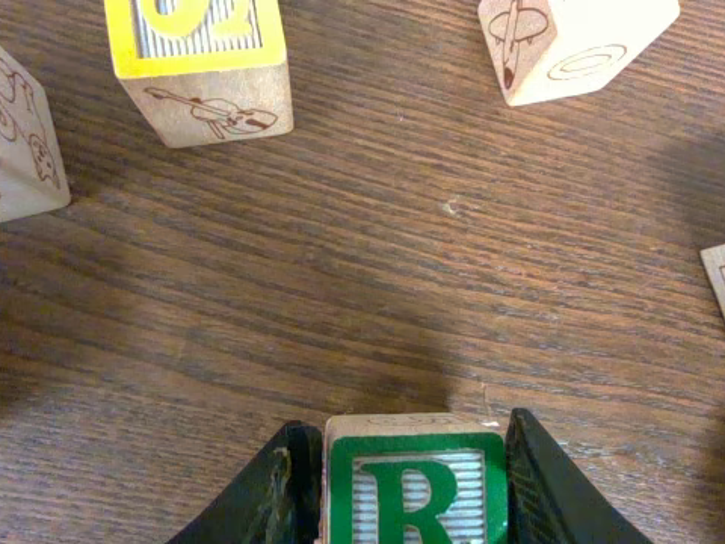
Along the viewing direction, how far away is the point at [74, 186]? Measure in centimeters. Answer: Approximately 11.9 cm.
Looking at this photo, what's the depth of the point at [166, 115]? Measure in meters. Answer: Around 0.108 m.
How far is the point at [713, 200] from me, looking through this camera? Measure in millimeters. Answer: Maybe 134 mm.
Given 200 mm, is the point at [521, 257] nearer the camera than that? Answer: yes
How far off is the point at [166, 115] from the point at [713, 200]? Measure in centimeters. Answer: About 14.6 cm, straight-line.
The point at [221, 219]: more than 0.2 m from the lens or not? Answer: no
